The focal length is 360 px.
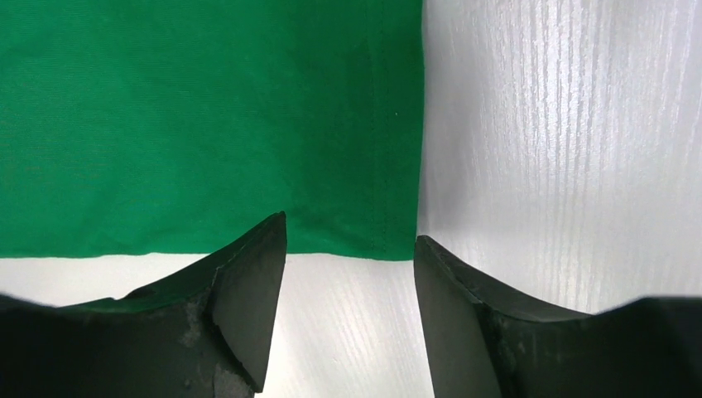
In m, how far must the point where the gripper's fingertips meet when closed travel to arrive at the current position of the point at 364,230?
0.017

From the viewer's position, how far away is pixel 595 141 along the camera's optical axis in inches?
5.04

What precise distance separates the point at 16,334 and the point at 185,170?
150 millimetres

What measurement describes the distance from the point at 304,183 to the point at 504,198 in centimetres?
8.5

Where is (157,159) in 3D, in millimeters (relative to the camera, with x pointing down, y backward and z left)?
(-20, -175, 96)

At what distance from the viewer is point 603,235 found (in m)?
0.144

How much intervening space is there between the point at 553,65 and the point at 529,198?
0.051 meters

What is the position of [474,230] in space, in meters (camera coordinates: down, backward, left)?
(0.013, -0.157, -0.053)

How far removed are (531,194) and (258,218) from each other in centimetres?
12.3

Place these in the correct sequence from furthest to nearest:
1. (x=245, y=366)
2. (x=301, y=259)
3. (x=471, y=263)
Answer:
(x=301, y=259) > (x=471, y=263) > (x=245, y=366)

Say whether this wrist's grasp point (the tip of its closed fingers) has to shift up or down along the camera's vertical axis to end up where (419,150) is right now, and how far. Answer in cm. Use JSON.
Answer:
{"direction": "up", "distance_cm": 3.7}

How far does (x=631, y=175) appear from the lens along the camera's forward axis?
0.131m

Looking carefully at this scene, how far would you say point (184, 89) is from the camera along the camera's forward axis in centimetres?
15.4

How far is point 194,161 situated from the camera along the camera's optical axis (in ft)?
0.559

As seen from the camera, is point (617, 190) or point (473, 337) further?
point (617, 190)

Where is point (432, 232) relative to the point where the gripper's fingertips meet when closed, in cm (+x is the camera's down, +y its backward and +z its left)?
(-0.2, -1.2, -3.9)

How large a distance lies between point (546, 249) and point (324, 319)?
0.122 m

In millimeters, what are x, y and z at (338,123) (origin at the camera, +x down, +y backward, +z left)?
(-31, -144, 6)

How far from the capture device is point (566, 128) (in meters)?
0.128

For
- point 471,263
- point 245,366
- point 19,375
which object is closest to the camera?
point 19,375

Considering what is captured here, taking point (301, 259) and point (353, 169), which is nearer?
point (353, 169)

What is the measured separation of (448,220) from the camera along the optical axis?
157mm

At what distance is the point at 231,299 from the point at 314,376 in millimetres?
175

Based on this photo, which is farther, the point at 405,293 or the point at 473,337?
the point at 405,293

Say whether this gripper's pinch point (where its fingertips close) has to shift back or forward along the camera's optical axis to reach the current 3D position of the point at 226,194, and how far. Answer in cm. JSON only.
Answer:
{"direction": "forward", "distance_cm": 2.5}

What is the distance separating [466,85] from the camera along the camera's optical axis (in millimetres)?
129

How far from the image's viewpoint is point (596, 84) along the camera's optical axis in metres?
0.119
